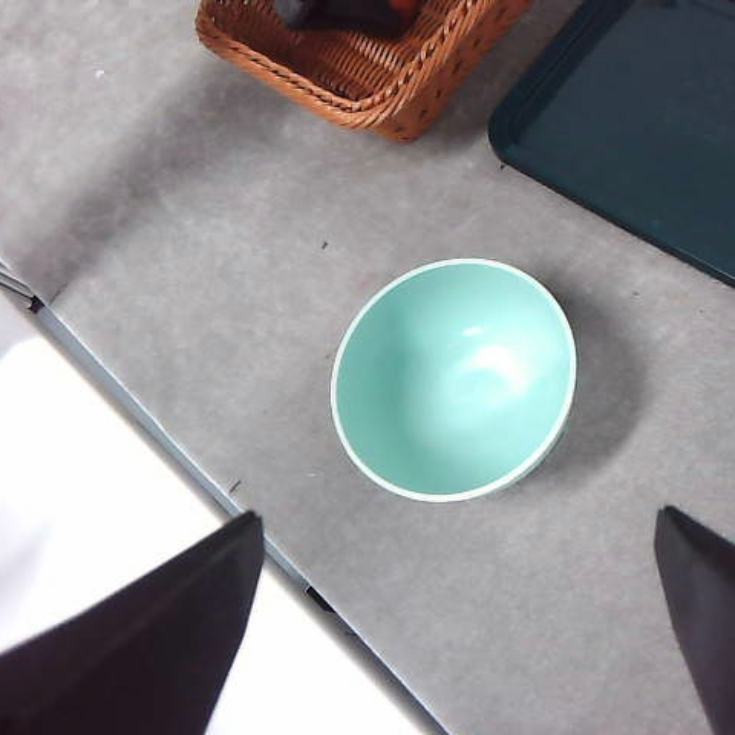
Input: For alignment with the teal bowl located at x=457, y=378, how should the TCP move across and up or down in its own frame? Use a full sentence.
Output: The alignment correction needed for the teal bowl located at x=457, y=378 in the gripper's own frame is 0.2 centimetres to the left and 7.3 centimetres down.
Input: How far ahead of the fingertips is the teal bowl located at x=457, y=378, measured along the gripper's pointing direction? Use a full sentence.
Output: The remaining forward travel before the fingers are even with the teal bowl located at x=457, y=378 is 24.8 centimetres.
